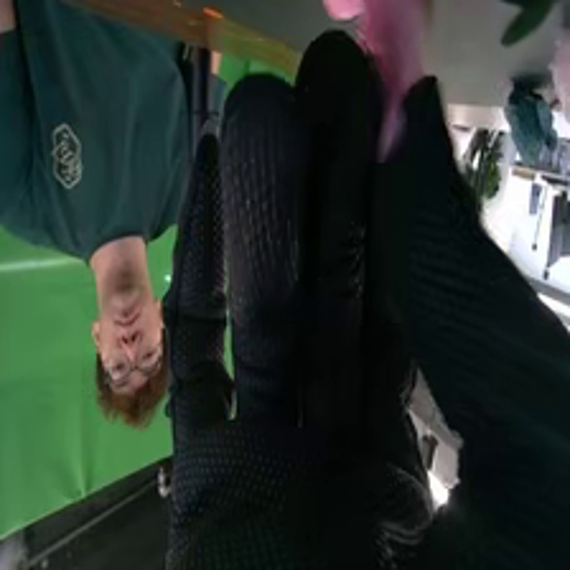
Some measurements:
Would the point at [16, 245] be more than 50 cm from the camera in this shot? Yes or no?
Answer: Yes.
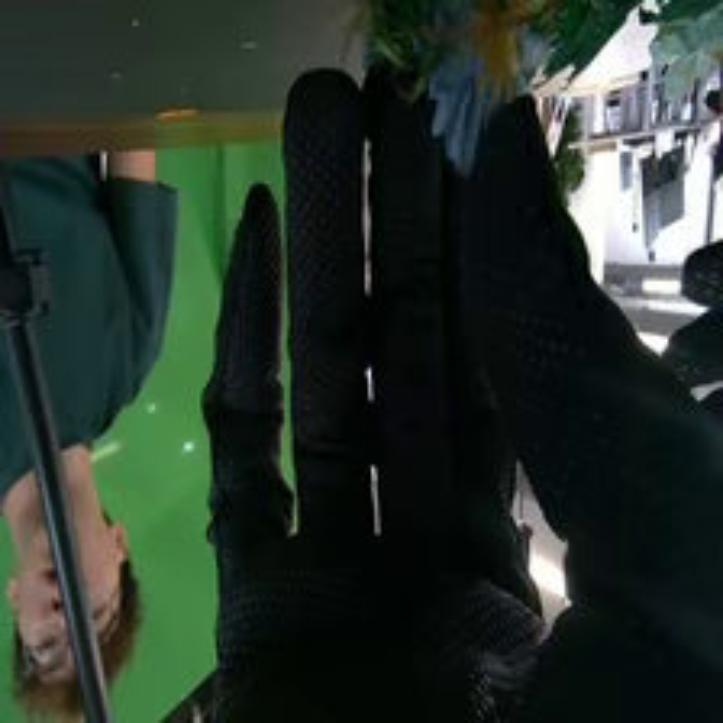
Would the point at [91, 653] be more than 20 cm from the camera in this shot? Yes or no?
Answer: Yes.
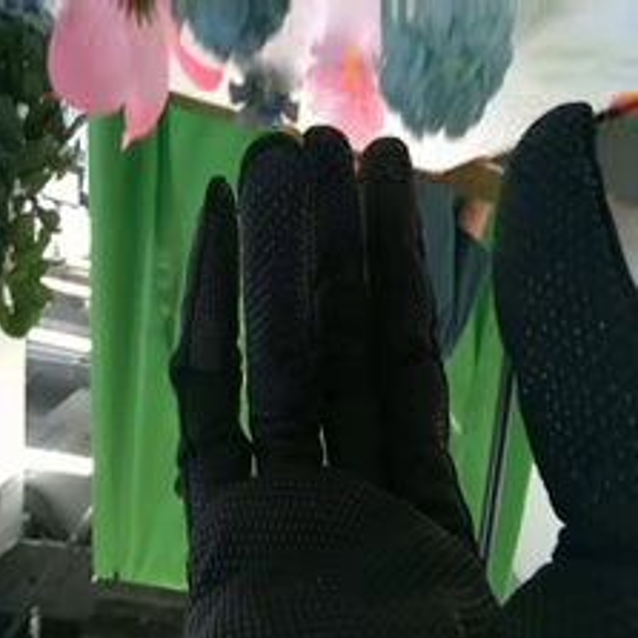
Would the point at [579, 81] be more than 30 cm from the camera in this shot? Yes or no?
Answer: No.
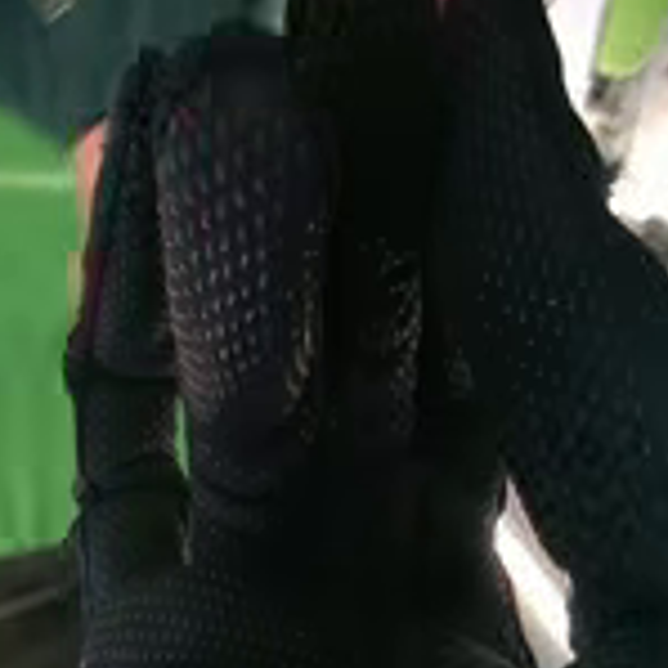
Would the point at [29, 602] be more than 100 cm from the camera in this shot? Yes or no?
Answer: Yes.
